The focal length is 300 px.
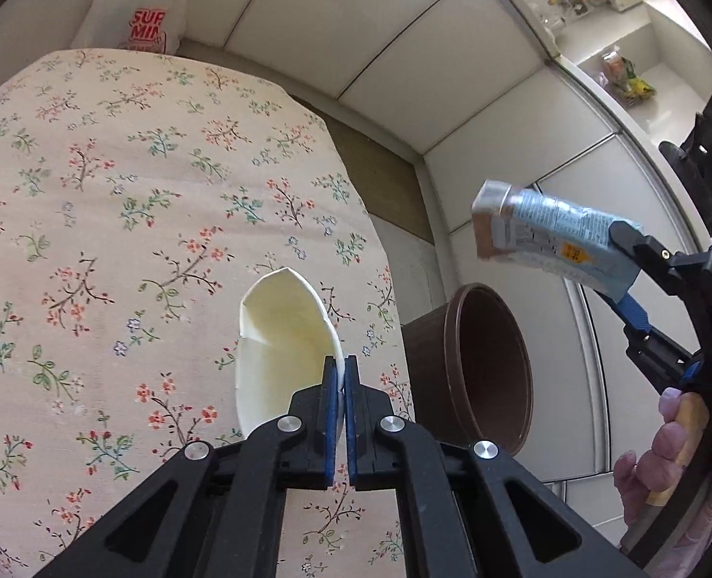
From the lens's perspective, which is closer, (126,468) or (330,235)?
(126,468)

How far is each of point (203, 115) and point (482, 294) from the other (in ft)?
1.49

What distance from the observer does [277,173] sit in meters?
0.29

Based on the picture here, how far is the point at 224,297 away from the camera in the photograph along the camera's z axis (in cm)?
20.4

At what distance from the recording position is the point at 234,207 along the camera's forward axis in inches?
9.23

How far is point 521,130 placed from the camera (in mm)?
716

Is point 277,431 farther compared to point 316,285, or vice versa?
point 316,285

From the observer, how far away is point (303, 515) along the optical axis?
0.17 metres

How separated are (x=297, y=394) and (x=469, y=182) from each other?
36.80 inches

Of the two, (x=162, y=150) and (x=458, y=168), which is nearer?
(x=162, y=150)

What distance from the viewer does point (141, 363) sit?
148mm

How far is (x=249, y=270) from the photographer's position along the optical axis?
227 millimetres

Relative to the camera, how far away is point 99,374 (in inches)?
4.95

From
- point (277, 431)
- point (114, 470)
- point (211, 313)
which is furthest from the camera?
point (211, 313)

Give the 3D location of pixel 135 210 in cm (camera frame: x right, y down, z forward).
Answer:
(-16.8, -6.2, 17.6)

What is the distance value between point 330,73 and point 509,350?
2.910 ft

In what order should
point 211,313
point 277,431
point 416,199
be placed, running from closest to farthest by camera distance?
point 277,431 → point 211,313 → point 416,199

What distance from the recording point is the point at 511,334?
472mm

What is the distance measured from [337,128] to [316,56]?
10.98 inches

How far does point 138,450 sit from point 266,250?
18.6 cm

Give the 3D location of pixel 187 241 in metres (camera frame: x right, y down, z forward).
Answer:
(-0.128, -0.037, 0.199)

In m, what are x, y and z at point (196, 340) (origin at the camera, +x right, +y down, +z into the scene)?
(-0.108, 0.035, 0.178)

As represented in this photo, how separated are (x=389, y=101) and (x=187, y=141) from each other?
82.9 centimetres
